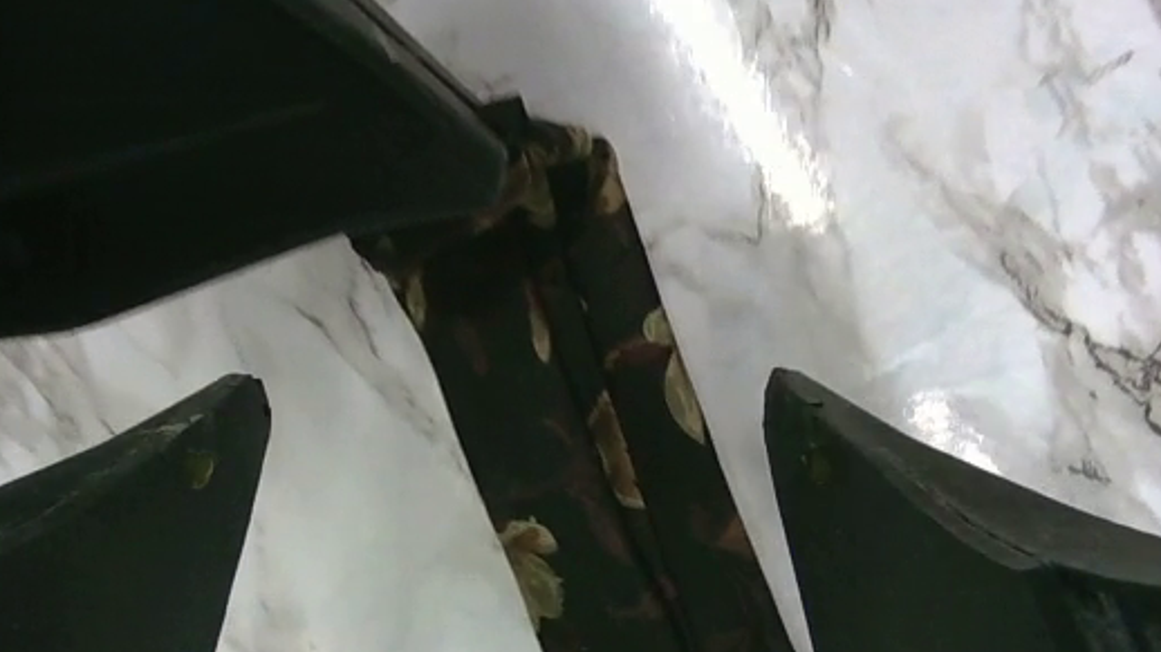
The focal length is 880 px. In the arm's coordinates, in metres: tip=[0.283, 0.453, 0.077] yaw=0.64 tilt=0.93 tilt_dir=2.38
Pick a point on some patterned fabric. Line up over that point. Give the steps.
Patterned fabric: pixel (532, 301)
Spot straight below the gripper: (570, 373)
Offset right in the picture ≈ -0.009 m
Offset up in the picture ≈ 0.017 m
Picture right, in the arm's axes = (cos(yaw), sin(yaw)) = (cos(0.64), sin(0.64)) = (0.802, 0.597)
Picture up, in the arm's axes = (-sin(yaw), cos(yaw)) = (-0.597, 0.802)
Move = offset right · picture right + offset up · picture up = -0.009 · (0.802, 0.597) + 0.017 · (-0.597, 0.802) = (-0.017, 0.008) m
Target = tip + move = (0.283, 0.453) + (-0.017, 0.008) = (0.266, 0.461) m
Length of the move = √((-0.017)² + 0.008²) = 0.019 m
Lined up to begin with (within 0.02 m)? 0.019 < 0.02, so yes
